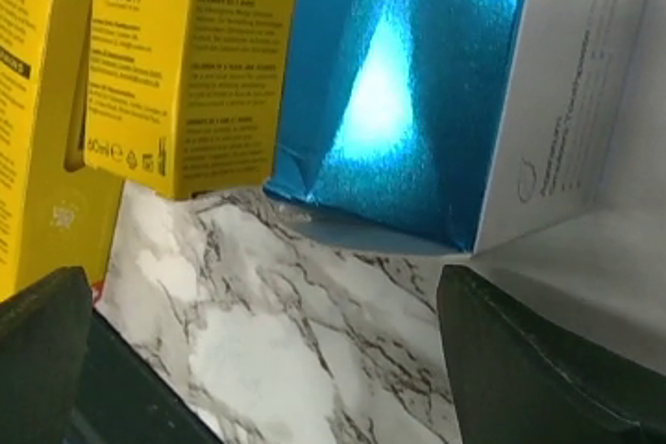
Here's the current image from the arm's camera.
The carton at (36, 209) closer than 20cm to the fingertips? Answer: yes
